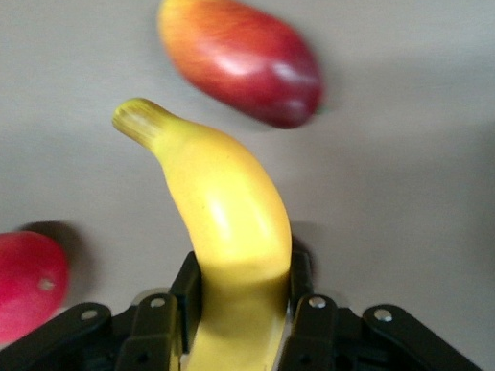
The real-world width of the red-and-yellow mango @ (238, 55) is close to 6 cm.
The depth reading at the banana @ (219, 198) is 14 cm.
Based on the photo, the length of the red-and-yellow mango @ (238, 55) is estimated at 12 cm.
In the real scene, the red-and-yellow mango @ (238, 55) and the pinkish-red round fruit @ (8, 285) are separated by 21 cm, point to point.
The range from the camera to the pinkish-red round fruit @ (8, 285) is 24 cm.
